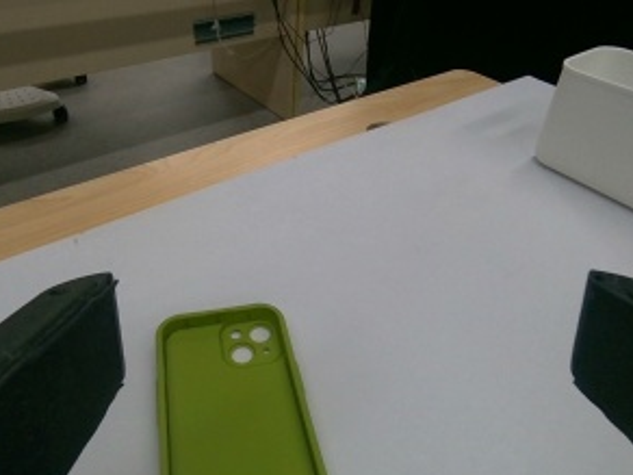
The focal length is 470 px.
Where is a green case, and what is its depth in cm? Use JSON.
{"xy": [241, 458], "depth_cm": 22.9}
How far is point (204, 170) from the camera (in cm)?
45.7
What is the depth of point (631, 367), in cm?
6.9
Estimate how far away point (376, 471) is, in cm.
22.9
